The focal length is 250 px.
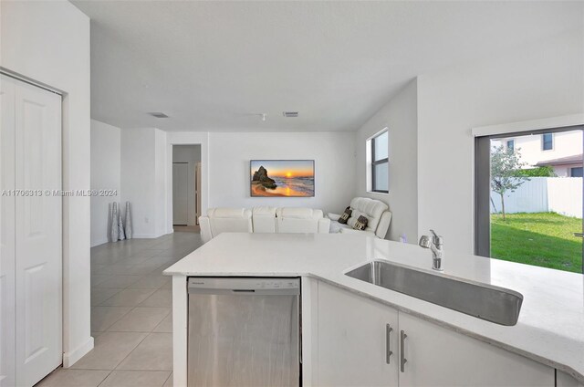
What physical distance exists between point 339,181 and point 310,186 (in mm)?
775

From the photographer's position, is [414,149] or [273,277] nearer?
[273,277]

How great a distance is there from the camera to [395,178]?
3699 millimetres

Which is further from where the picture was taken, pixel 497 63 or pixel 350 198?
pixel 350 198

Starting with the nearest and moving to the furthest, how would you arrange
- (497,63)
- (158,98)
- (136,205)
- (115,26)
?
(115,26), (497,63), (158,98), (136,205)

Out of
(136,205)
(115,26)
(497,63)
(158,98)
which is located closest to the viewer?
(115,26)

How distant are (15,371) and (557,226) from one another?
14.0 feet

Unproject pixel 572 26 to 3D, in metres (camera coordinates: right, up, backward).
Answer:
(2.43, 1.44, -2.18)

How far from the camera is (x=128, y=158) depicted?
19.2ft

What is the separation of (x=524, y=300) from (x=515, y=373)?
0.37 metres

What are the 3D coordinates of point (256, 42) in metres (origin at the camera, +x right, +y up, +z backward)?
(-0.33, 1.40, -2.34)

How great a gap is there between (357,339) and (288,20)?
2249 millimetres

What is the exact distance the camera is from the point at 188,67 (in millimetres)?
2830

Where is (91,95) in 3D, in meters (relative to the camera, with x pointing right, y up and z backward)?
(-2.90, 1.42, -3.64)

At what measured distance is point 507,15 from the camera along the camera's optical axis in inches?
78.8

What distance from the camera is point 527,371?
665mm

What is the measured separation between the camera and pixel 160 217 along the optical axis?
604 centimetres

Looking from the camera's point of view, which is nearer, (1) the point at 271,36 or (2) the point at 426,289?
(2) the point at 426,289

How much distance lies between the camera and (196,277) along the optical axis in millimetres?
1285

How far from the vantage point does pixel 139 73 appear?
2.98 meters

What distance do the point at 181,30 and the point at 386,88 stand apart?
2595 millimetres

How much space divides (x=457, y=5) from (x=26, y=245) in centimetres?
332

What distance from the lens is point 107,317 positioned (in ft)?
7.96
